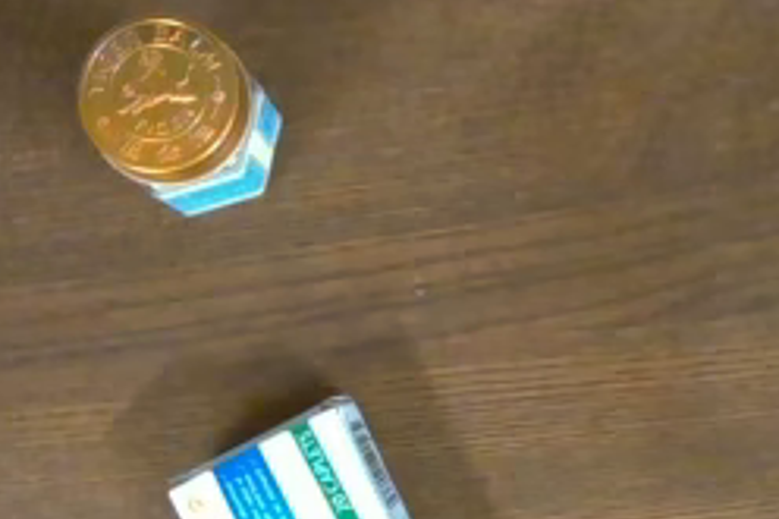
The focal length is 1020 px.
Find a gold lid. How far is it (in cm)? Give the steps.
Pixel: (161, 92)
Endpoints: (80, 102), (249, 102)
Size in pixels = 249 - 80 = 169 px
Physical size ≈ 3.9 cm
Depth = focal length * physical size / size in pixels = 1020 * 3.9 / 169 = 23.5 cm
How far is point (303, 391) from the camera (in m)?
0.289
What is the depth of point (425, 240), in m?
0.293
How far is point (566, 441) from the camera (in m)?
0.291
